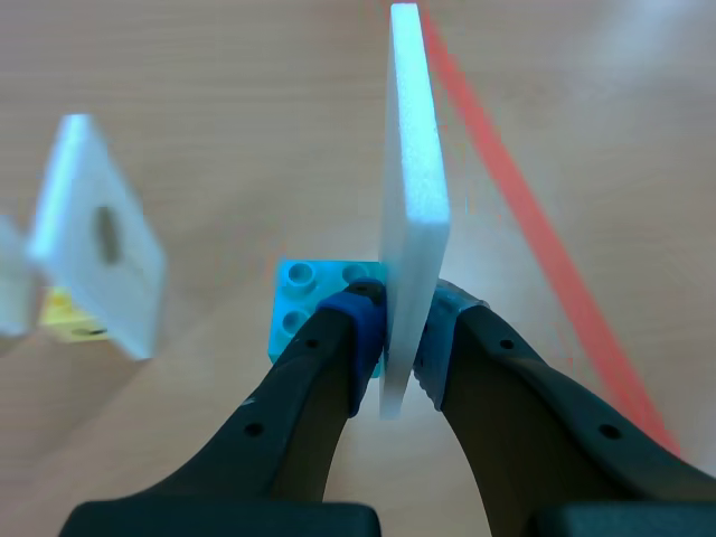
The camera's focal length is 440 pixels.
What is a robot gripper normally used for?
Grasping and moving objects
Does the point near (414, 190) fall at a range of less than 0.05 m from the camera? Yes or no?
No
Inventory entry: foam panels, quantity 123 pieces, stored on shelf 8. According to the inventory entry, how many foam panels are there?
The inventory entry lists 123 pieces of foam panel.
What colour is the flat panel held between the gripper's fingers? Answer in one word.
White
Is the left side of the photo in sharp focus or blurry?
Blurry
